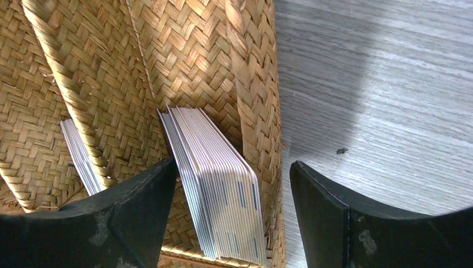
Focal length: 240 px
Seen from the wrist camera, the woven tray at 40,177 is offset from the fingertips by 13.8 cm left.
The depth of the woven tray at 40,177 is 17.1 cm.
